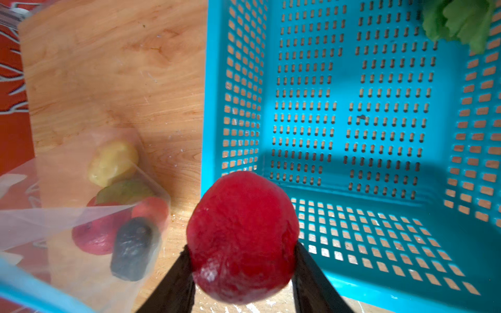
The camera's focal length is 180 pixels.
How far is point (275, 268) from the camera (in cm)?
7.2
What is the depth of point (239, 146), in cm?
20.1
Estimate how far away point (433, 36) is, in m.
0.178
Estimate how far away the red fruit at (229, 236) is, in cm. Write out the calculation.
Real size ~ 5.0 cm
Endpoints: (186, 232), (296, 243)
Size in the image = sqrt((296 - 186)**2 + (243 - 232)**2) = 111 px
Distance = focal length * real size / size in the image = 180 * 5.0 / 111 = 8.1 cm
